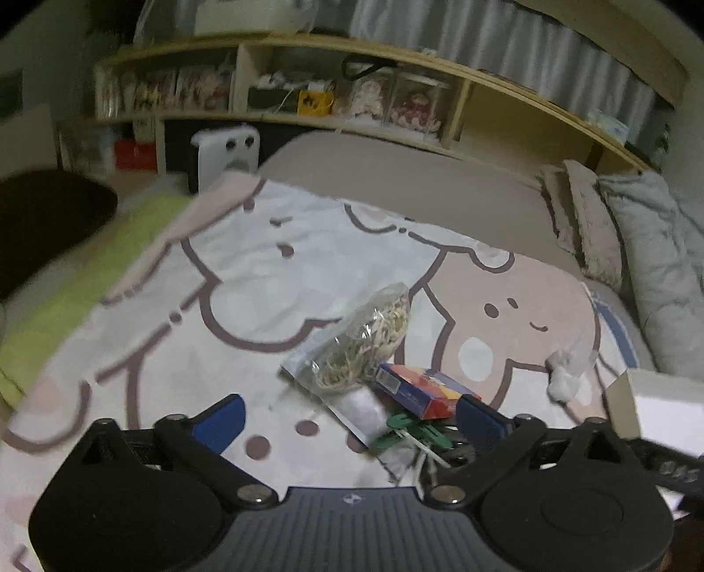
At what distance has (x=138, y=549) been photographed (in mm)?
37

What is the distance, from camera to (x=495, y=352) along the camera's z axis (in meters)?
0.365

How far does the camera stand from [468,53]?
33.54 inches

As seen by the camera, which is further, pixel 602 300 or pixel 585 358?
pixel 602 300

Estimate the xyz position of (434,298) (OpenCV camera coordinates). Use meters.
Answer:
(0.104, -0.028, 0.405)

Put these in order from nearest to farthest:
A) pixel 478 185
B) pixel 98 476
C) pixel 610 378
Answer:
pixel 98 476, pixel 610 378, pixel 478 185

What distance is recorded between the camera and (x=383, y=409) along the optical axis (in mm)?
260

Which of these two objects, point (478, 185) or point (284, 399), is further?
point (478, 185)

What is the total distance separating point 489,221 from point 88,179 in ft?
3.521

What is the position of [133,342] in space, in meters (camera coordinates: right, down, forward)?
(-0.203, 0.020, 0.257)

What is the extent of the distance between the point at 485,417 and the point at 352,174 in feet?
2.149

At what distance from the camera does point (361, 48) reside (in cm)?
69.6

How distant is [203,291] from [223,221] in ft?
0.469

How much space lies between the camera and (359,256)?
17.01 inches

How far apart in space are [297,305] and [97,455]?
0.288 m

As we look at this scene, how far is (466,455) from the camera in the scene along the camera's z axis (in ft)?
0.722

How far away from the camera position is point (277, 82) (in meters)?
0.888

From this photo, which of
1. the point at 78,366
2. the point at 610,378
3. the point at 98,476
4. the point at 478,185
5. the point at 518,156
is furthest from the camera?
the point at 518,156

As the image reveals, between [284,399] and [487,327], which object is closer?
[284,399]

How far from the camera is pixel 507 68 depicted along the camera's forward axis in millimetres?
863

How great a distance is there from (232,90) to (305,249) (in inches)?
32.66

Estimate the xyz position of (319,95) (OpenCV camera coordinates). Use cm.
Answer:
(-10.5, -72.9, 87.4)

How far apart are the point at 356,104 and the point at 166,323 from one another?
946mm
